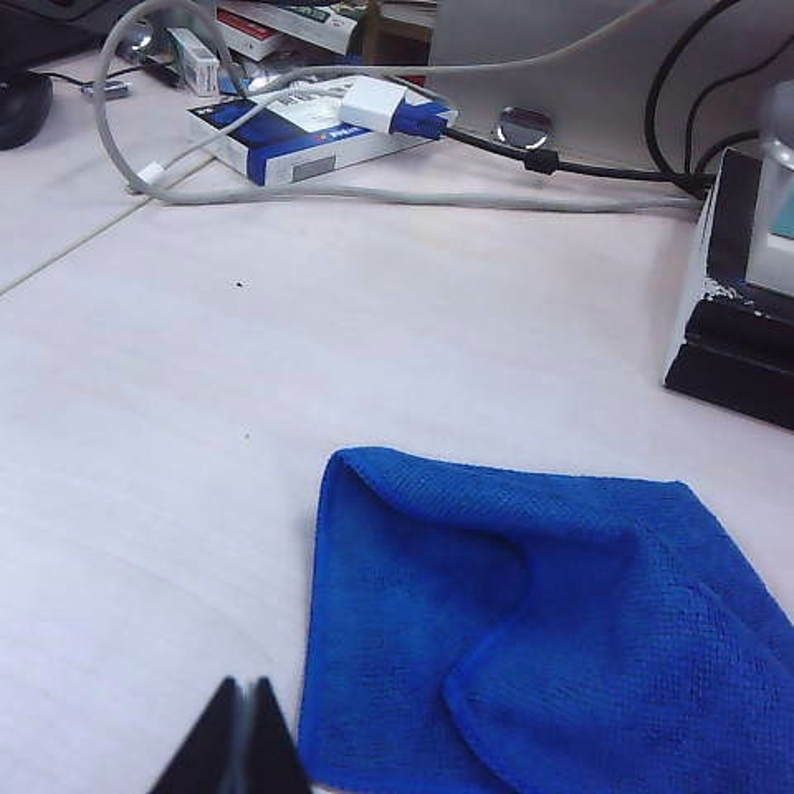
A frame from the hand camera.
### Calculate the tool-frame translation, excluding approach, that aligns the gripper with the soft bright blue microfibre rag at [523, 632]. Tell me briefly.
Go 7.5 cm to the right and 11.4 cm down.

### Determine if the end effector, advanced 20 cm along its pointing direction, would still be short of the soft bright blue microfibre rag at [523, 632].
No

